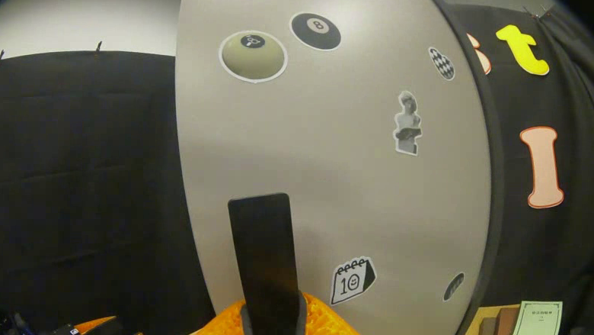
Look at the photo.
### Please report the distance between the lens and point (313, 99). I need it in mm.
Around 170 mm

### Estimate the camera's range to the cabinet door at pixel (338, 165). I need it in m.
Around 0.171 m

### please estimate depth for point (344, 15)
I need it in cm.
Around 18.9 cm

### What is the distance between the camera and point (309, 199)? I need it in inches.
Around 6.3 in

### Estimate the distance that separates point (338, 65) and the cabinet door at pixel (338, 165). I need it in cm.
Around 9.5 cm

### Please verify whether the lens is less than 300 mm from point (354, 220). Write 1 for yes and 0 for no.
1

